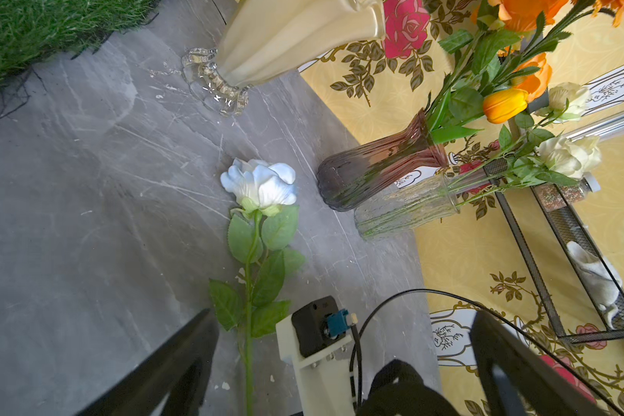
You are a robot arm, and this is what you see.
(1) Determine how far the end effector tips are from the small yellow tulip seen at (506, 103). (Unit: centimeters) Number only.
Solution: 31
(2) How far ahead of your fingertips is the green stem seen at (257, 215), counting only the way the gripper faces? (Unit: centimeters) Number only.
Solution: 20
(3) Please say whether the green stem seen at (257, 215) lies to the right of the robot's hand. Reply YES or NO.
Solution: NO
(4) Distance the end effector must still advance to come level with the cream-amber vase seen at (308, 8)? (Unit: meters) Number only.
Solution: 0.22
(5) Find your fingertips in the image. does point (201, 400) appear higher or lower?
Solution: lower
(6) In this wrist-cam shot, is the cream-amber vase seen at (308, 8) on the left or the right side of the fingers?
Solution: left
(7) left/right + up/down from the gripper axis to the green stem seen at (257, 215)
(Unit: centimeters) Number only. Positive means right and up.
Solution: -10, -9
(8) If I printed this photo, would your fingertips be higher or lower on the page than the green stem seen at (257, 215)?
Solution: lower
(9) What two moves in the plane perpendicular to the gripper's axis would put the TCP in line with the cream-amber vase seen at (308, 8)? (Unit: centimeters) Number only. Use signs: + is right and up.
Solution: -3, 11
